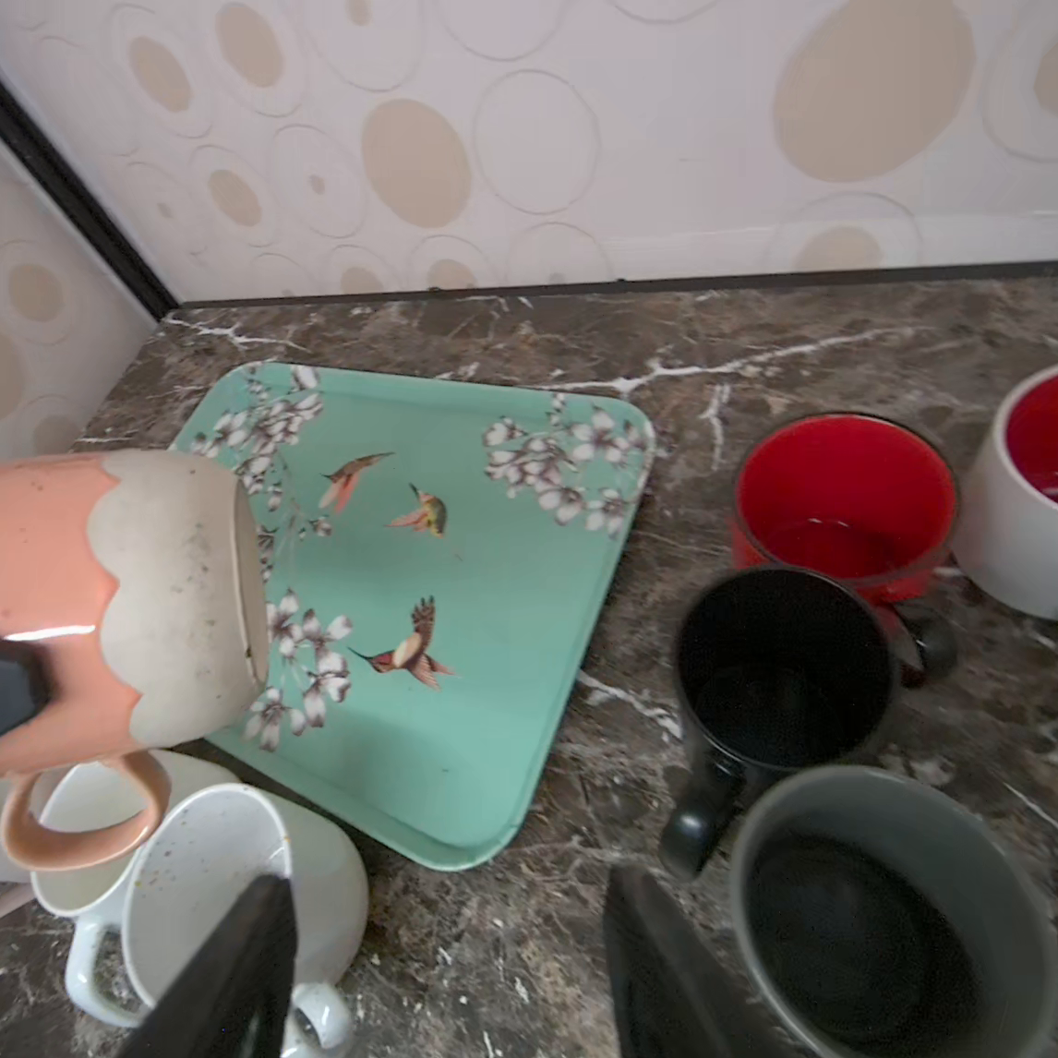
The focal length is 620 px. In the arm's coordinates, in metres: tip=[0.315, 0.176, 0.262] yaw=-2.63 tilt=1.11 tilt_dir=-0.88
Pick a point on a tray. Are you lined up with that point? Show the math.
Tray: at (476, 673)
Spot straight below the gripper: (636, 974)
Offset right in the image ~ -0.069 m
Offset up in the image ~ 0.149 m
Image right, in the arm's axes = (cos(yaw), sin(yaw)) = (cos(-2.63), sin(-2.63)) = (-0.872, -0.490)
Image up, in the arm's axes = (-sin(yaw), cos(yaw)) = (0.490, -0.872)
Move = offset right * image right + offset up * image up = -0.069 * (-0.872, -0.490) + 0.149 * (0.490, -0.872) = (0.133, -0.096) m
New position = tip + move = (0.315, 0.176) + (0.133, -0.096) = (0.448, 0.080) m
Length of the move = sqrt(0.133**2 + (-0.096)**2) = 0.164 m
Lined up (within 0.02 m)? 0.164 >= 0.02, so no
